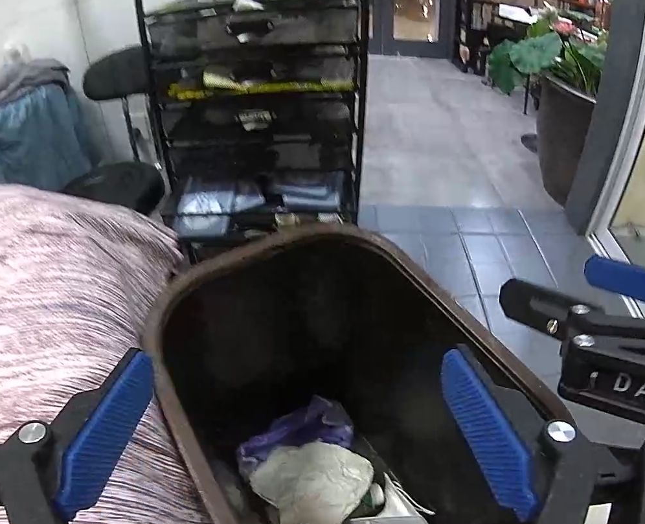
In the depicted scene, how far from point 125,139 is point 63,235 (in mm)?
1035

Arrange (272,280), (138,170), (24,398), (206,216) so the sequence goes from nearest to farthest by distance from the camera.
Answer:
(24,398) → (272,280) → (206,216) → (138,170)

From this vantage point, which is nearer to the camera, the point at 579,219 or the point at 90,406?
the point at 90,406

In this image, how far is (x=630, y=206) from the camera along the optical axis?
114.5 cm

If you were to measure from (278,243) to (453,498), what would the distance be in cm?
31.6

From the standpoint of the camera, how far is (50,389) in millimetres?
161

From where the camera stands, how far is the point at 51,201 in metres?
0.307

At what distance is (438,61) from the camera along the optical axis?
3.672 m

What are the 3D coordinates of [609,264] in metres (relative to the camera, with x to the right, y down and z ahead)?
(0.166, 0.004, 0.186)

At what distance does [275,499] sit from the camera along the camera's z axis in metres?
0.379

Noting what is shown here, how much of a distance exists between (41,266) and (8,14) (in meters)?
1.276

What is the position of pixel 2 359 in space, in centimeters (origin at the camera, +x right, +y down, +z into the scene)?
(-18.1, 5.9, 16.8)

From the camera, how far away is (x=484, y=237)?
1389 millimetres

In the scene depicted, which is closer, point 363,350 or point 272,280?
point 272,280

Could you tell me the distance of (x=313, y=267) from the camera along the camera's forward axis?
0.350 meters

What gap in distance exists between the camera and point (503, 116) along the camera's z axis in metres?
2.526

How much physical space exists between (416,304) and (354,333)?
0.359ft
